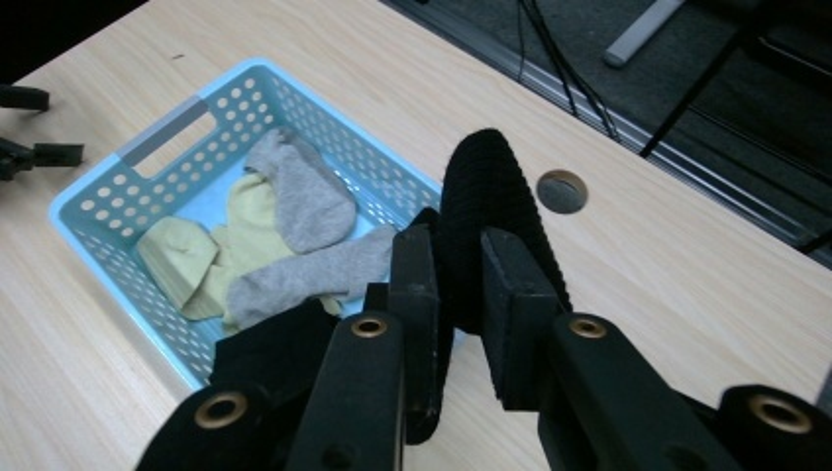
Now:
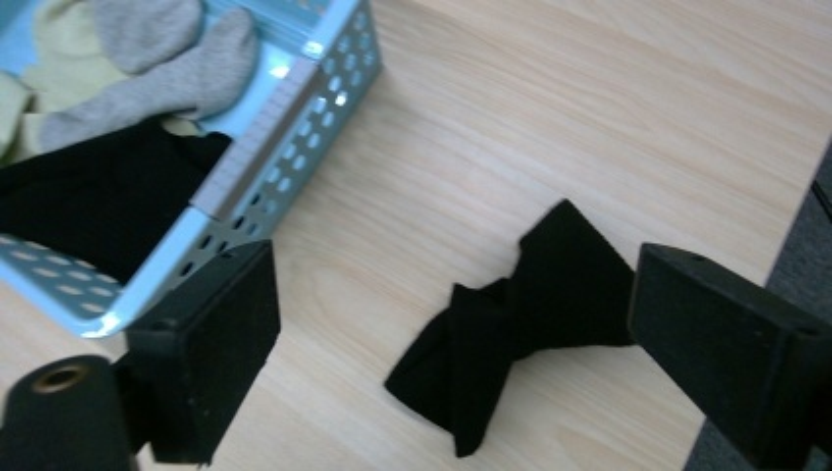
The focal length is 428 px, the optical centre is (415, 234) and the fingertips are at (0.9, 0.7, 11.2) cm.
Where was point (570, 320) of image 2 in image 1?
out of view
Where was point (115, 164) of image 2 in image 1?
[293, 341]
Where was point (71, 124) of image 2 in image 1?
[255, 292]
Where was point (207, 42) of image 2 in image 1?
[359, 243]
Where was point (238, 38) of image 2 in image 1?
[385, 247]
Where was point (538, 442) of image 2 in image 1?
out of view
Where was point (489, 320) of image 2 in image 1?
out of view
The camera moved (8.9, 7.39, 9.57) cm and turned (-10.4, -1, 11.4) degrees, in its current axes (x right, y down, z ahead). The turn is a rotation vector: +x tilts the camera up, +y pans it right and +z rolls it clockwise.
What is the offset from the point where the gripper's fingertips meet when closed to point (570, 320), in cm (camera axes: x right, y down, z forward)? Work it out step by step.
Same point in image 1: out of view, so can't triangulate
Depth ~ 19.8 cm
Right of the camera = (x - centre x) * depth / focal length = (570 - 415) * 19.8 / 428 = 7.2 cm
Down from the camera = (y - centre y) * depth / focal length = (320 - 234) * 19.8 / 428 = 4.0 cm
Offset = (right, down, depth) - fingertips = (7.2, 4.0, 19.8) - (0.9, 0.7, 11.2) = (6.3, 3.3, 8.6) cm
Between the fingers? no
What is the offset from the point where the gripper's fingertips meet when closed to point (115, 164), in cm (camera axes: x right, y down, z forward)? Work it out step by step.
Same point in image 1: (293, 341)
Lens distortion: small
With the camera's turn undone = (293, 341) rotated by (10.4, 1, -11.4) degrees = (320, 282)
Disparity in x = 320 - 115 = 205 px
Pixels from centre = 320 - 415 = -95 px
Depth = (focal length * move right - pixels from centre * move ahead) / disparity = (428 * 8.9 - (-95) * 9.57) / 205 = (3809.2 - (-909.15)) / 205 = 4718.35 / 205 = 23.0 cm
Right of the camera ~ -16.3 cm
Down from the camera ~ -3.9 cm
Offset = (right, down, depth) - fingertips = (-16.3, -3.9, 23.0) - (0.9, 0.7, 11.2) = (-17.2, -4.6, 11.8) cm
Between the fingers? no
